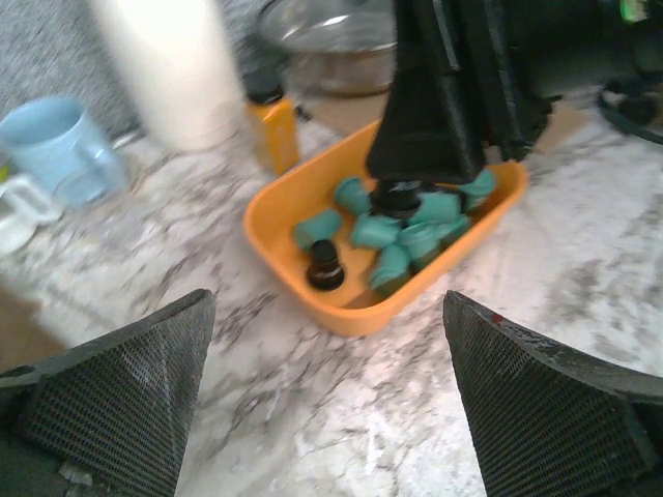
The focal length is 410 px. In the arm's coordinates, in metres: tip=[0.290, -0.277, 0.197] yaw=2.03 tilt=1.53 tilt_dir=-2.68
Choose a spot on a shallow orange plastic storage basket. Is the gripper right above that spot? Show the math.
Shallow orange plastic storage basket: pixel (303, 188)
Going straight down, the gripper lands at: (335, 431)
Gap right in the image ≈ -0.030 m
Gap up in the image ≈ 0.211 m
Image right, in the arm's axes = (cos(yaw), sin(yaw)) = (cos(2.03), sin(2.03)) = (-0.443, 0.896)
Image up, in the arm's axes = (-sin(yaw), cos(yaw)) = (-0.896, -0.443)
Move = gap right * image right + gap up * image up = -0.030 * (-0.443, 0.896) + 0.211 * (-0.896, -0.443) = (-0.176, -0.120) m
New position = tip + move = (0.290, -0.277) + (-0.176, -0.120) = (0.114, -0.397) m
Distance to move = sqrt((-0.176)^2 + (-0.120)^2) = 0.213 m
Lined up (within 0.02 m)? 0.213 >= 0.02, so no
